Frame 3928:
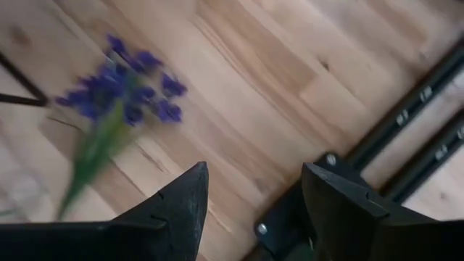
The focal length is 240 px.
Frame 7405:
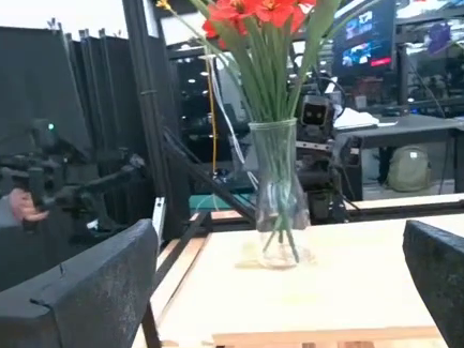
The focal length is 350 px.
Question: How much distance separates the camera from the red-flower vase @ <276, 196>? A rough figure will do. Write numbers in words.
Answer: three hundred twenty-eight millimetres

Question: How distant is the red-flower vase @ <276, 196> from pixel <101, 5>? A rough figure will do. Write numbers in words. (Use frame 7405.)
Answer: three thousand thirty-three millimetres

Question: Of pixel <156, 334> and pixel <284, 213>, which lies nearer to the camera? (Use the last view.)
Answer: pixel <156, 334>

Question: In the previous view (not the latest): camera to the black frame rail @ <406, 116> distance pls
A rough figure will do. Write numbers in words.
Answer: two hundred sixty-five millimetres

